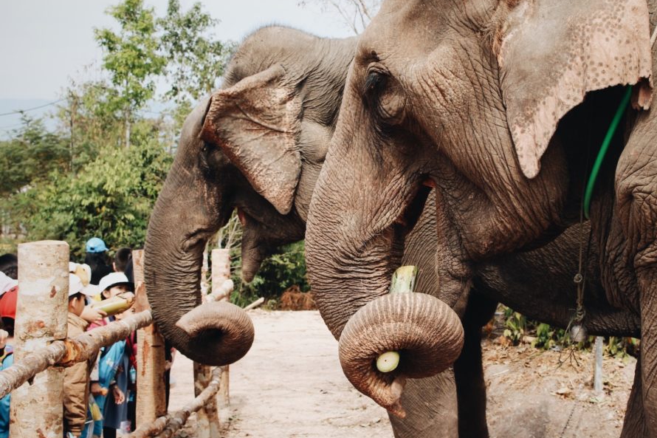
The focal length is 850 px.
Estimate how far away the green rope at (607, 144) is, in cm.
251.6
